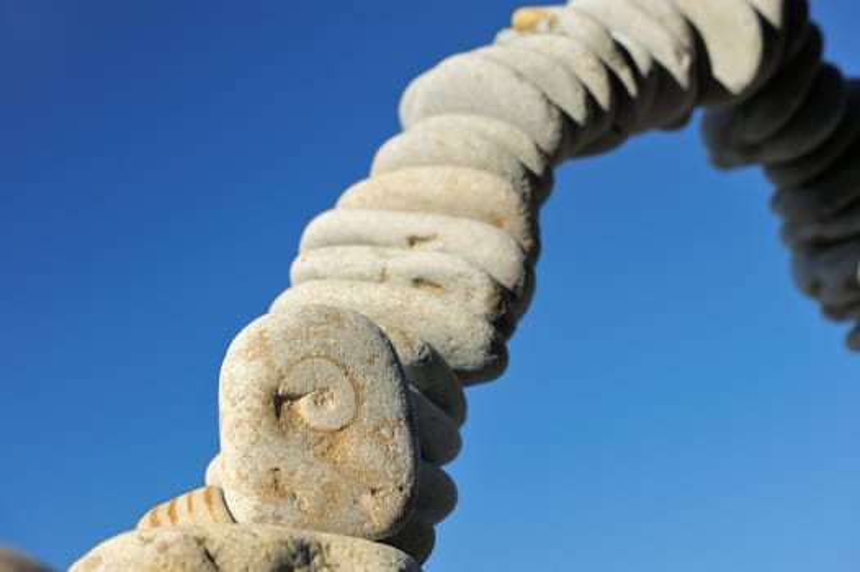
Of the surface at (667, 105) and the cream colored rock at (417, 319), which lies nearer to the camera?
cream colored rock at (417, 319)
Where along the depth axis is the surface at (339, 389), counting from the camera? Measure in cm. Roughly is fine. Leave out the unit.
53
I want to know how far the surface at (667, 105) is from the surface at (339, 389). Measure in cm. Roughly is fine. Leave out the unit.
33
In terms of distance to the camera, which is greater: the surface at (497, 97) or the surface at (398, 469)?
surface at (497, 97)
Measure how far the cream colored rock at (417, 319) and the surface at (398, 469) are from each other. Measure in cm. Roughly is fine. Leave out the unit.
9
